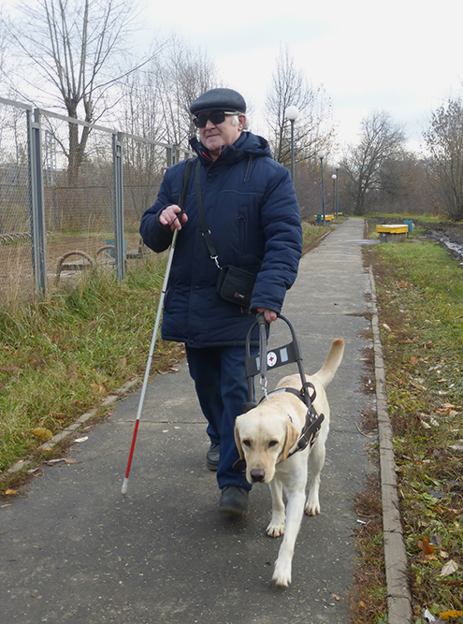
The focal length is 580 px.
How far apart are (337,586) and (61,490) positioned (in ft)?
6.11

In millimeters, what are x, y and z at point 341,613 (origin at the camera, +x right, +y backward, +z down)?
(481, -2523, 1313)

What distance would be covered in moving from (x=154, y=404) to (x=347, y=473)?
2059 millimetres

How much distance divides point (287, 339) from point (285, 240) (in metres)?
4.40

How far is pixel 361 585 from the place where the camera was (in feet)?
8.81

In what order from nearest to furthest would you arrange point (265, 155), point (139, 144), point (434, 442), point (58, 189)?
1. point (265, 155)
2. point (434, 442)
3. point (58, 189)
4. point (139, 144)

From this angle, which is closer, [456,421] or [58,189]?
[456,421]

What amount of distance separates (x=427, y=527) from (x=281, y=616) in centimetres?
106

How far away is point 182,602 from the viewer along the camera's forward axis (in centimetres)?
260

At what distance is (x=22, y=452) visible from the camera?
409 cm

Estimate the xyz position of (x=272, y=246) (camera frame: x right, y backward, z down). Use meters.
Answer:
(0.22, -3.15, -0.36)

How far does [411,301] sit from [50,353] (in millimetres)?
6553

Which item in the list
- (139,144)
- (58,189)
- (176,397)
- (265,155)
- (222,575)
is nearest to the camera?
(222,575)

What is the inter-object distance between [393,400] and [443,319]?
3.59m

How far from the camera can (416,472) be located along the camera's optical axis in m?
3.78

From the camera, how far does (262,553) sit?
2977 mm

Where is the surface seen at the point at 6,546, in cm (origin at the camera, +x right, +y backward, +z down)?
(-119, -305, 124)

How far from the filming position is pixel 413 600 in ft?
8.51

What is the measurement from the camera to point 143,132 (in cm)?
2383

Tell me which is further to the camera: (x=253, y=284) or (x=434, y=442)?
(x=434, y=442)

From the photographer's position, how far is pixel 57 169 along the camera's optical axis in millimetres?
8047

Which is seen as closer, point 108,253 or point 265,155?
point 265,155

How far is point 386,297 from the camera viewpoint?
420 inches
